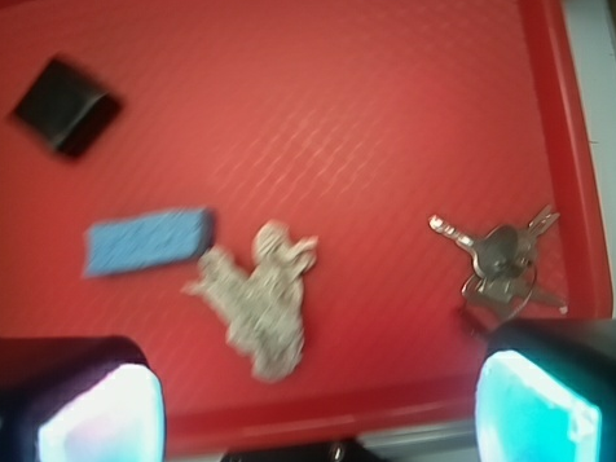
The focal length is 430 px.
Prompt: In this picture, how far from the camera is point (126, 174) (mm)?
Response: Roughly 249 mm.

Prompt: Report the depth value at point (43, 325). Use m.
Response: Roughly 0.251 m.

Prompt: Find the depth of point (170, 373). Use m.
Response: Roughly 0.248 m.

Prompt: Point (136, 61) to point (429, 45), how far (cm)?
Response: Roughly 17.5 cm.

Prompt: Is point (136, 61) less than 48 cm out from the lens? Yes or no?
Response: Yes.

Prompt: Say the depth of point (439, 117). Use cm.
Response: Roughly 24.3 cm.

